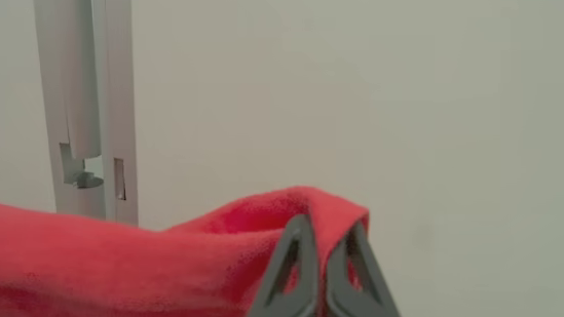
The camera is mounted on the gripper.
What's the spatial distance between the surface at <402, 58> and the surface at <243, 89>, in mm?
about 116 millimetres
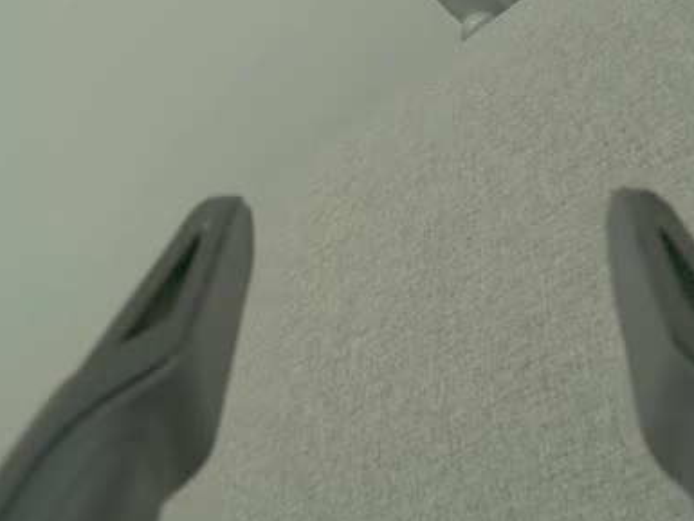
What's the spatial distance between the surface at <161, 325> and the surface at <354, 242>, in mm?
about 305 millimetres
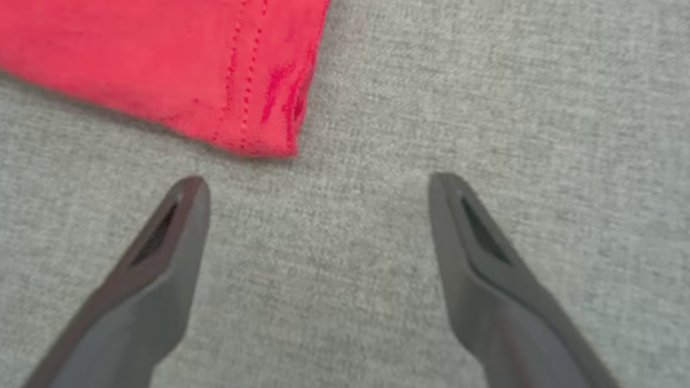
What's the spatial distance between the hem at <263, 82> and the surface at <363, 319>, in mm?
about 53 millimetres
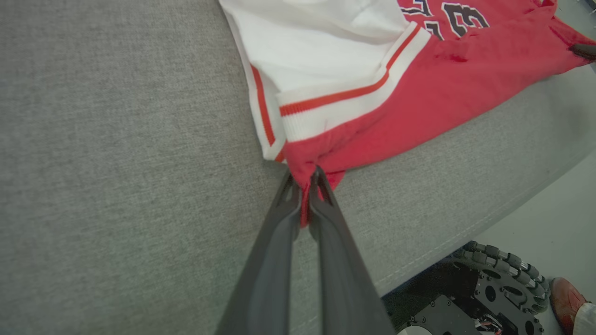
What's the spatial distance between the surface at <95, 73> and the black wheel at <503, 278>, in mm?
about 598 millimetres
